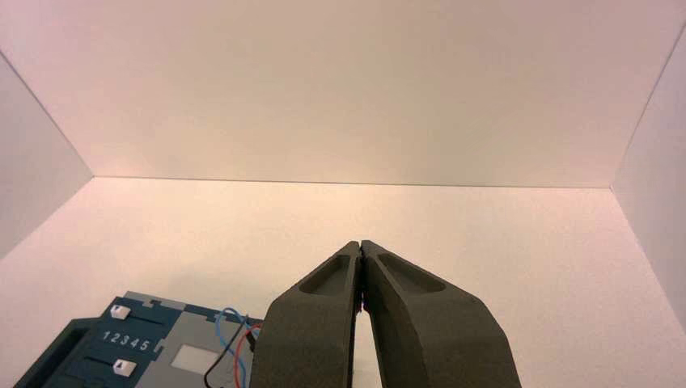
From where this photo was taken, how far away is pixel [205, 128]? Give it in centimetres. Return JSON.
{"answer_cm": 67}

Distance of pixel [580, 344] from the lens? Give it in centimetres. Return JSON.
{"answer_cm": 40}

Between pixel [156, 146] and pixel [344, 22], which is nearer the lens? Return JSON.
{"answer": "pixel [344, 22]"}

